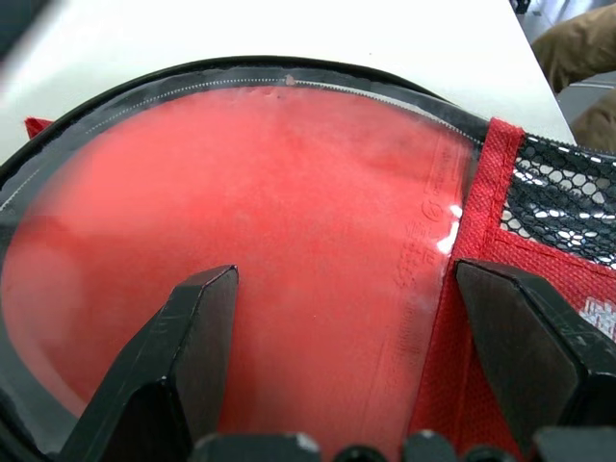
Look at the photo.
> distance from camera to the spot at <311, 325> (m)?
0.104 m.
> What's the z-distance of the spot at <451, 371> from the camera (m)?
0.094 m.
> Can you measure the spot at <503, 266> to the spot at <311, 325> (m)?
0.051 m.
